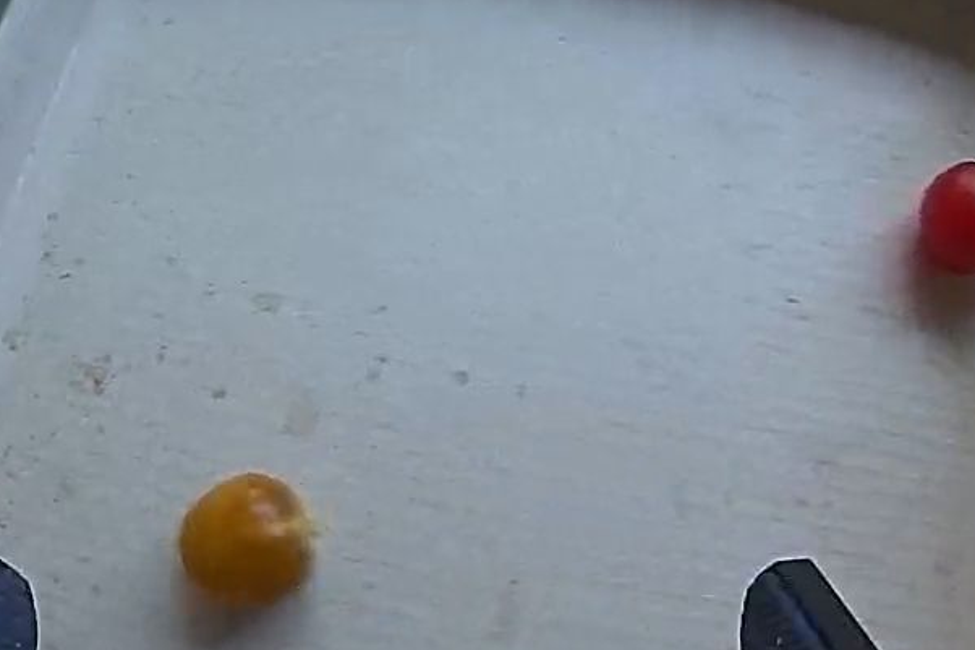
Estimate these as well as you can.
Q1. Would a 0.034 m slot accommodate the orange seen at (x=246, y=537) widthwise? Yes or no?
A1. Yes

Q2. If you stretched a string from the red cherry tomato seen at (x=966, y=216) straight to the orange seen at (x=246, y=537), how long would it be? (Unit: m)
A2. 0.140

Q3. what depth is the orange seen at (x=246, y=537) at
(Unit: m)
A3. 0.148

